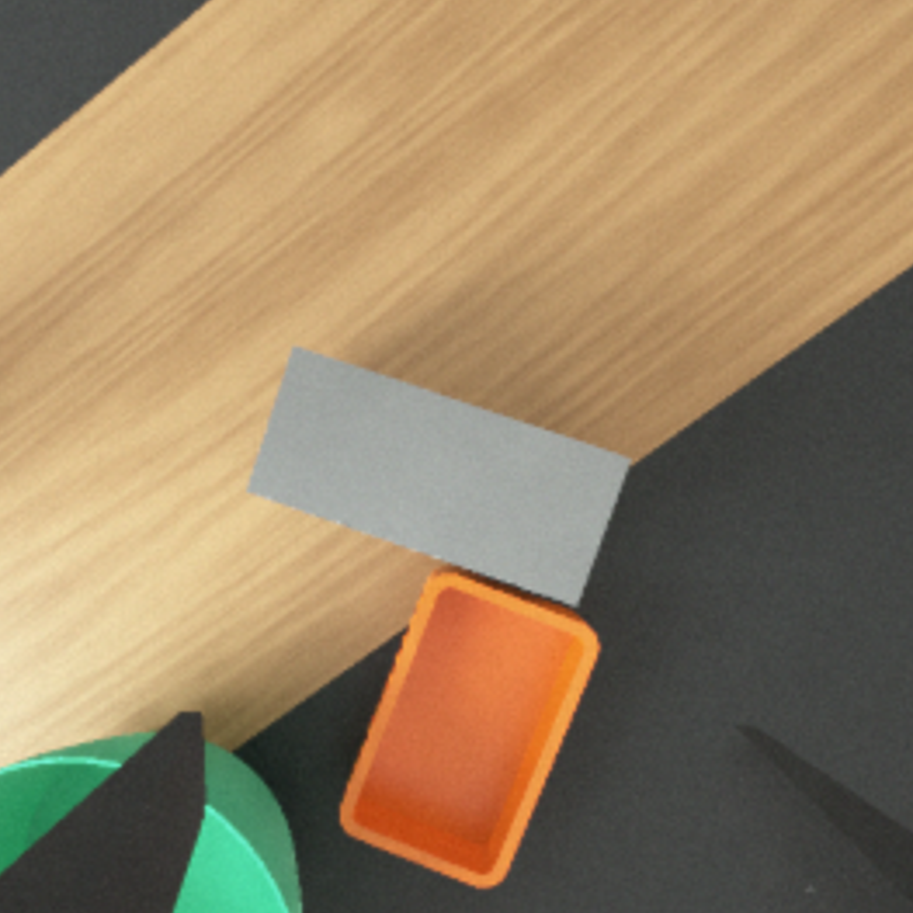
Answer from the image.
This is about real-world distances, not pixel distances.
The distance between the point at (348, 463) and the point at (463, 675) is 13.3 cm.
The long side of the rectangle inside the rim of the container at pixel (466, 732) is 11.4 cm.
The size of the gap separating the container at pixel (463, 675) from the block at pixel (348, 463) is 0.9 cm.
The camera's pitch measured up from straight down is 1°.
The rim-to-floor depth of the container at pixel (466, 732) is 3.1 cm.
